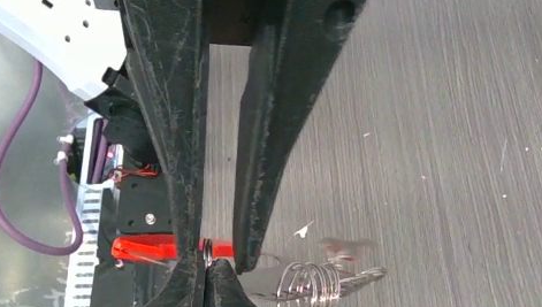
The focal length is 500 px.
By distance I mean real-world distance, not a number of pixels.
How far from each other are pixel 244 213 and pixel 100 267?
1.191 ft

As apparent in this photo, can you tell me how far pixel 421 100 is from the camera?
1.754 feet

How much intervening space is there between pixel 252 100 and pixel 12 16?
284 mm

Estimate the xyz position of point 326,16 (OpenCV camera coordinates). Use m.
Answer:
(0.012, -0.031, 0.119)

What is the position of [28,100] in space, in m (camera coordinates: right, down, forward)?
(-0.277, -0.061, 0.550)

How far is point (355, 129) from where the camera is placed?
52.2cm

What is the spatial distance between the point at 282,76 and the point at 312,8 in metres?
0.017

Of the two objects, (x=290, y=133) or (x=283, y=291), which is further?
(x=283, y=291)

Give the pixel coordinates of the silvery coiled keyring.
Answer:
[307, 290]

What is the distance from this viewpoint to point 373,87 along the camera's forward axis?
0.544 meters

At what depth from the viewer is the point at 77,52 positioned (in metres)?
0.367

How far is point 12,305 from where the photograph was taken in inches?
17.46

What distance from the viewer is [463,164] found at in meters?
0.500

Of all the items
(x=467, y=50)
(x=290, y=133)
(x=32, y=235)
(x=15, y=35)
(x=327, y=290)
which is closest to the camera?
(x=290, y=133)

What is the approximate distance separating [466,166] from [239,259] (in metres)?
0.402

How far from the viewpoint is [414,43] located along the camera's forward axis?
0.569m

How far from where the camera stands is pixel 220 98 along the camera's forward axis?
546 mm

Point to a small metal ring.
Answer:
(206, 251)

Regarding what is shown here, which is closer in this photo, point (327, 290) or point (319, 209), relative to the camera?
point (327, 290)
